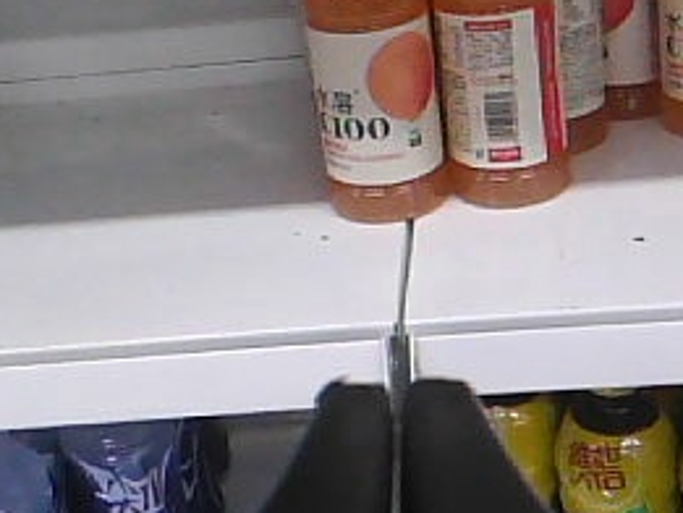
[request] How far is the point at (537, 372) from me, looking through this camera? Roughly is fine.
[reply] 57 cm
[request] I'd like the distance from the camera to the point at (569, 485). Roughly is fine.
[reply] 72 cm
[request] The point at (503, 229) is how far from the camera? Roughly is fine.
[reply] 64 cm
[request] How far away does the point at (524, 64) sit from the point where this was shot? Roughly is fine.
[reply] 63 cm
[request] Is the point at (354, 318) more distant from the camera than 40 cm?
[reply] Yes
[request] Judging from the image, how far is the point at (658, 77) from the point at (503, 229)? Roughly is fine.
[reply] 16 cm
